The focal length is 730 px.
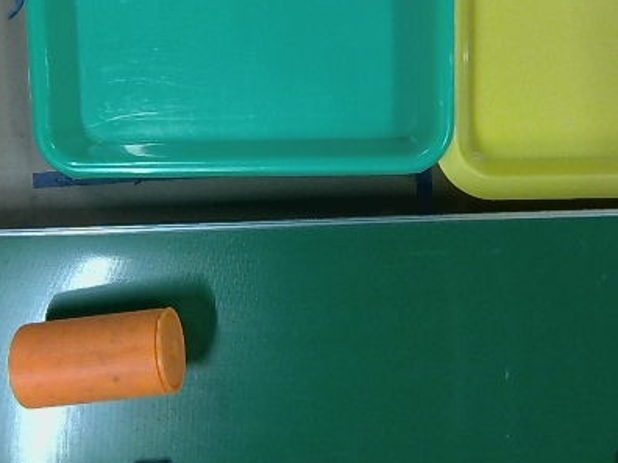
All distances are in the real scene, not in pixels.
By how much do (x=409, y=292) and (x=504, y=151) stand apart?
120mm

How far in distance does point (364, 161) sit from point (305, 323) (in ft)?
0.334

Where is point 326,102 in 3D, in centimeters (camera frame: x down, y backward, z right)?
(-8.1, -45.2, 1.1)

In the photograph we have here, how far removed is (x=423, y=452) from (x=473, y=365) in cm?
5.7

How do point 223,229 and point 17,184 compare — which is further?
point 17,184

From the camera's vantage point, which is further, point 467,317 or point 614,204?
point 614,204

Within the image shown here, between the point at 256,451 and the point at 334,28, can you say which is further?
the point at 334,28

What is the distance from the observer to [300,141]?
455 millimetres

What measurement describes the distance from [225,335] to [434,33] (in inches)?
8.40

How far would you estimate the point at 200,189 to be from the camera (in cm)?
46.8

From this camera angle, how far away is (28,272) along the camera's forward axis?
411mm

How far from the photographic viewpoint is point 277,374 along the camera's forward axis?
41.0 centimetres

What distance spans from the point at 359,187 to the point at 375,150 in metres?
0.033

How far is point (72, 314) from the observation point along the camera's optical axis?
1.357 feet

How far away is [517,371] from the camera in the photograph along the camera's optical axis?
1.317ft

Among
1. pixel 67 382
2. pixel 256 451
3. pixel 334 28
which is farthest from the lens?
pixel 334 28

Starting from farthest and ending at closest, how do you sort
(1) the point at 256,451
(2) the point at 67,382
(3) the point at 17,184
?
(3) the point at 17,184, (1) the point at 256,451, (2) the point at 67,382

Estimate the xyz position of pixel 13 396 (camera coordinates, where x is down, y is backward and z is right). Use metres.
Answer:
(0.094, -0.422, -0.168)

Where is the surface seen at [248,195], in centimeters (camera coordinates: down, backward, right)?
(-2.3, -46.6, -3.8)

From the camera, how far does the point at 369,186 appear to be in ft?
1.513

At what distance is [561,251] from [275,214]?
17.7 centimetres

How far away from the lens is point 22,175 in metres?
0.473

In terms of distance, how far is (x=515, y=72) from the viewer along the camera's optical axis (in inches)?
17.49
